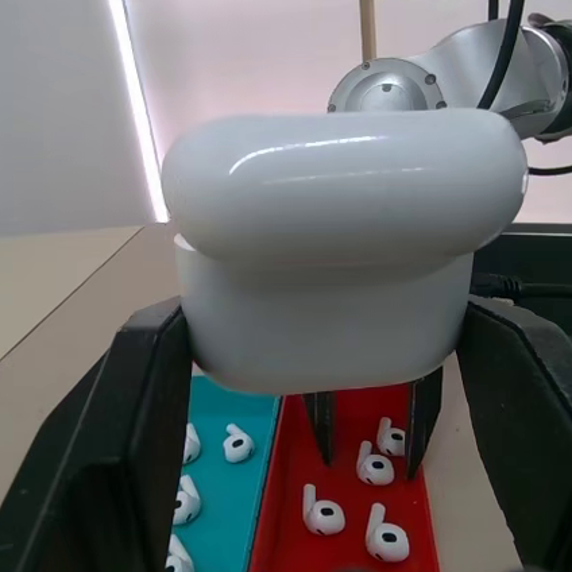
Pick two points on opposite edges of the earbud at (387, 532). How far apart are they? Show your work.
True size ≈ 1.5 cm
Edge pixels: (367, 532), (404, 532)
Size in pixels = 404 − 367 = 37 px
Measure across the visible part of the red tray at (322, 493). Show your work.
True size ≈ 7.9 cm
Edge pixels: (263, 500), (424, 483)
Size in pixels = √((424 − 263)² + (500 − 483)²) = 162 px
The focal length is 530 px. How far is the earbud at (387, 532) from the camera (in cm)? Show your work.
Depth = focal length × true size / size in pixels = 530 × 1.5 / 37 = 21.5 cm
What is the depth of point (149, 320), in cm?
8.8
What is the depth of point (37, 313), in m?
0.504
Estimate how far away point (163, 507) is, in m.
0.073
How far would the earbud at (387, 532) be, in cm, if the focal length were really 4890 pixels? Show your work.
Depth = focal length × true size / size in pixels = 4890 × 1.5 / 37 = 198.2 cm
